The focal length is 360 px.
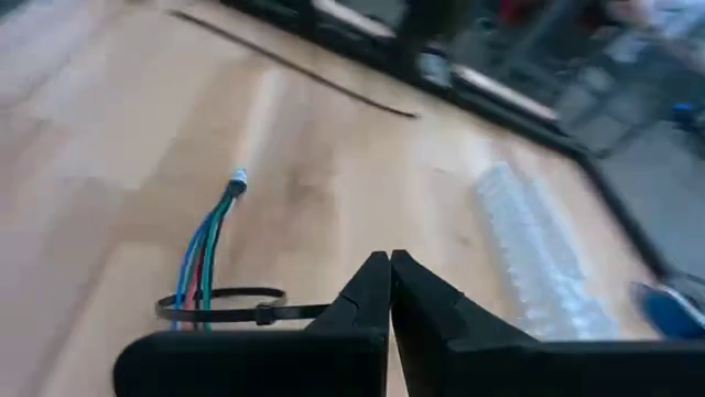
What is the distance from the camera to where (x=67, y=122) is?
23.3 cm

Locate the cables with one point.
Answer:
[209,248]

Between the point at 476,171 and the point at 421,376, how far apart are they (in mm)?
398

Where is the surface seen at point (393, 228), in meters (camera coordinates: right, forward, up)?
(0.034, 0.309, -0.023)

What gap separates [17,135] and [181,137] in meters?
0.092

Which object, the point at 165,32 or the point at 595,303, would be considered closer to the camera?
the point at 595,303

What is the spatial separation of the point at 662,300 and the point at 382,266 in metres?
0.479

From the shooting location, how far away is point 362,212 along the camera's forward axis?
305 mm

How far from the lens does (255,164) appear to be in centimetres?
28.4

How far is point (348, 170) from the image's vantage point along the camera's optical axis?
0.332 meters

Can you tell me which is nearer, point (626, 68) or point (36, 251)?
point (36, 251)

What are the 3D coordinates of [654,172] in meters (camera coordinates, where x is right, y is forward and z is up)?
(2.496, 2.929, 0.247)

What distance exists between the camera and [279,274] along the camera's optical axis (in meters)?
0.233

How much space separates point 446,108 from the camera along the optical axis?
516 mm

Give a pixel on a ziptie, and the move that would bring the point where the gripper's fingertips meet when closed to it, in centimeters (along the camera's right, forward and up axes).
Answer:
(225,307), offset (-8.5, 9.5, -4.2)

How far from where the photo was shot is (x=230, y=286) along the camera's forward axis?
21.3 centimetres

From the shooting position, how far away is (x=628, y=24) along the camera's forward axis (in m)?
2.718

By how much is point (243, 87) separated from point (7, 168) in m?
0.191

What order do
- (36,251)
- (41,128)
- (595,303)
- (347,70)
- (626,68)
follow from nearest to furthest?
(36,251) < (41,128) < (595,303) < (347,70) < (626,68)
